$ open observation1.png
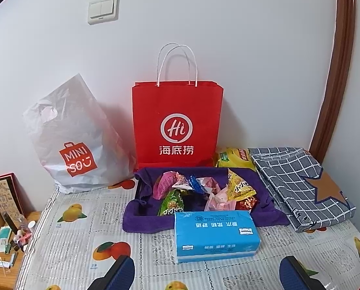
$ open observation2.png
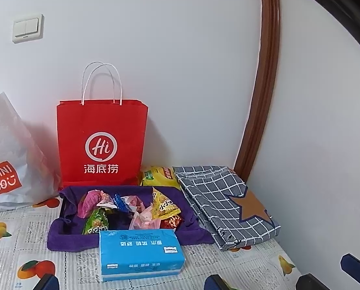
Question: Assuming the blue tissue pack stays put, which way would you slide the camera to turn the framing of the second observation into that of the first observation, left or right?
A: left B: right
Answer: A

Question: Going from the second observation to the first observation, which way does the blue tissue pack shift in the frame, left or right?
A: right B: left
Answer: A

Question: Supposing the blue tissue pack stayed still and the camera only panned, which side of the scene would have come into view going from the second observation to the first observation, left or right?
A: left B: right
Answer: A

